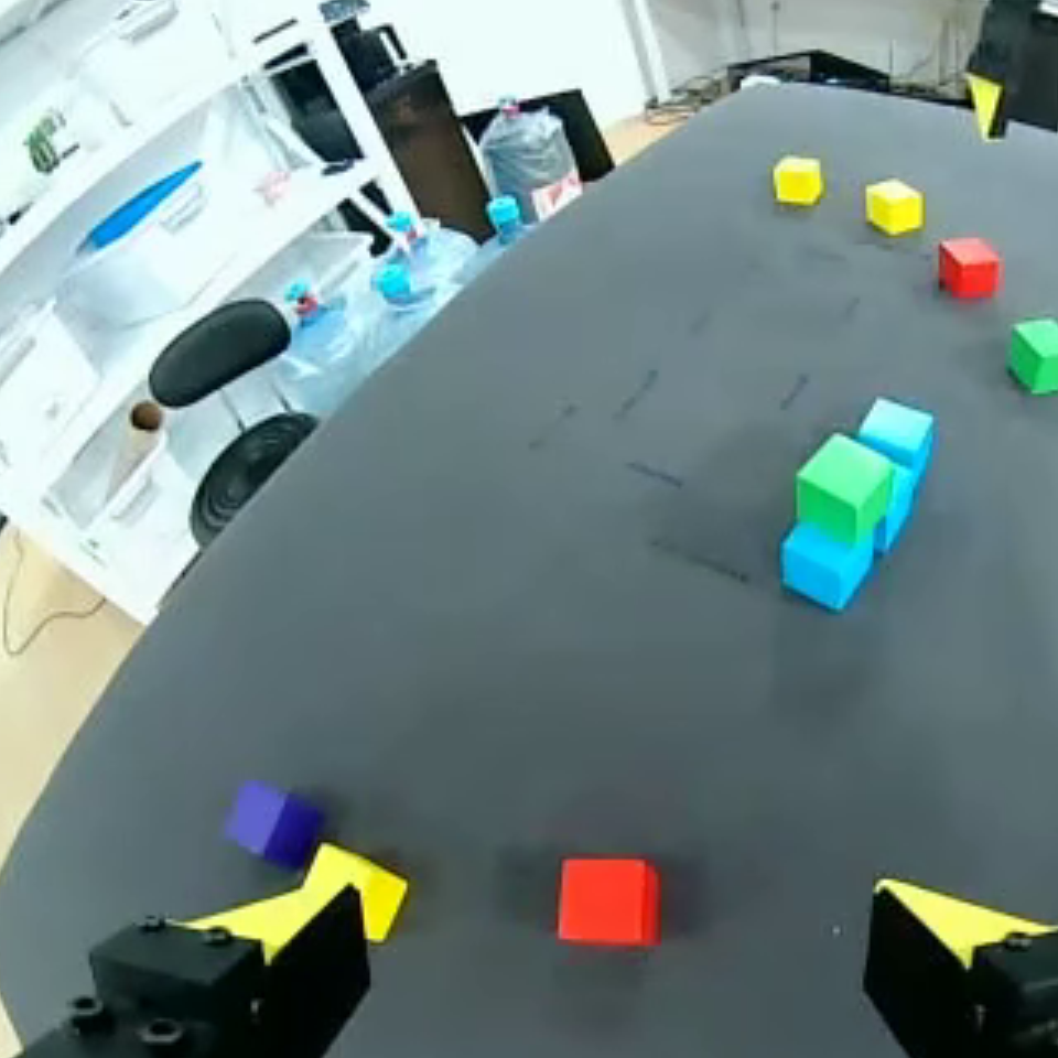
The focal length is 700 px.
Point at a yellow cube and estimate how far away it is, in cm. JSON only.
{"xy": [894, 206], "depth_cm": 40.6}
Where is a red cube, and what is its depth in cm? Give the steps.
Position in the image: (606, 894)
Edges: (560, 902), (656, 902)
Apparent size = 656 - 560 = 96 px
Physical size ≈ 3.4 cm
Depth = focal length × physical size / apparent size = 700 × 3.4 / 96 = 24.8 cm
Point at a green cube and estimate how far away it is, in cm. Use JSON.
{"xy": [841, 487], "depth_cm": 25.6}
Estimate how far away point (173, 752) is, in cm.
34.8
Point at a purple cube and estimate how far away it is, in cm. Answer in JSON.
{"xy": [276, 821], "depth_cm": 27.6}
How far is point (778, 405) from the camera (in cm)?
36.3
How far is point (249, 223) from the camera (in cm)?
118.9
